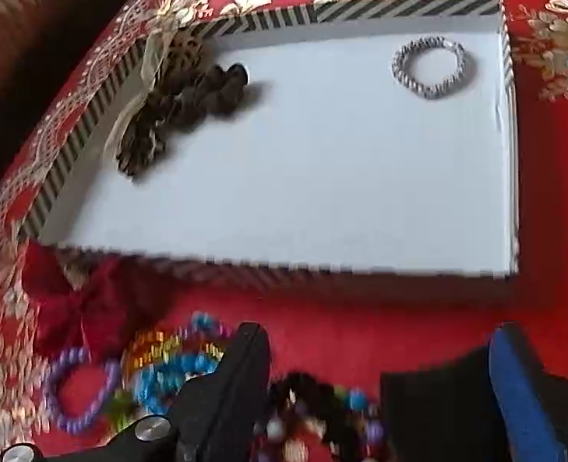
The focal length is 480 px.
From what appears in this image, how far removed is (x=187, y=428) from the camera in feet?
0.266

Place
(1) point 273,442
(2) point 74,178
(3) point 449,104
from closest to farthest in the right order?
(1) point 273,442
(3) point 449,104
(2) point 74,178

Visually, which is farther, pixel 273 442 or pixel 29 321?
pixel 29 321

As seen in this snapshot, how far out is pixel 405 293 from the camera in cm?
21.6

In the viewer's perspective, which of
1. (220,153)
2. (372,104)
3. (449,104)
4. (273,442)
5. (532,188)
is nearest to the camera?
(273,442)

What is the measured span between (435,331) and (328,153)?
0.444 feet

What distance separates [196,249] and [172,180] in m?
0.068

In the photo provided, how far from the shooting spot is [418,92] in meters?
0.300

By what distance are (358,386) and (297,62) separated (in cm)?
25.5

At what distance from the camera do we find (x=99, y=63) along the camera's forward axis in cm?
50.7

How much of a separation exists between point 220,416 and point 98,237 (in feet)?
0.939

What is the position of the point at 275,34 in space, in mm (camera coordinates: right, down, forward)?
(-11, -163, 381)

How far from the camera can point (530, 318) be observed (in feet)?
0.671

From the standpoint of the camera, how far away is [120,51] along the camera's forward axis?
50.6 cm

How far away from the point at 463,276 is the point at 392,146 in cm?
12.1

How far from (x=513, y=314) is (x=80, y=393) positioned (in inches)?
10.14

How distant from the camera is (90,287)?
280 millimetres

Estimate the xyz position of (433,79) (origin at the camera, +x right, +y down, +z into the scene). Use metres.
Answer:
(0.100, -0.105, 0.306)

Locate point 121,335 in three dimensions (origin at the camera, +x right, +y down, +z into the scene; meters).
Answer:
(-0.098, 0.062, 0.272)

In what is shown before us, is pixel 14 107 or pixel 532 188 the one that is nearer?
pixel 532 188

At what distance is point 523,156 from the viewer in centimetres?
25.3

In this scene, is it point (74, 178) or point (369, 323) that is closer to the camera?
point (369, 323)

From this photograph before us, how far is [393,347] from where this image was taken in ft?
0.734
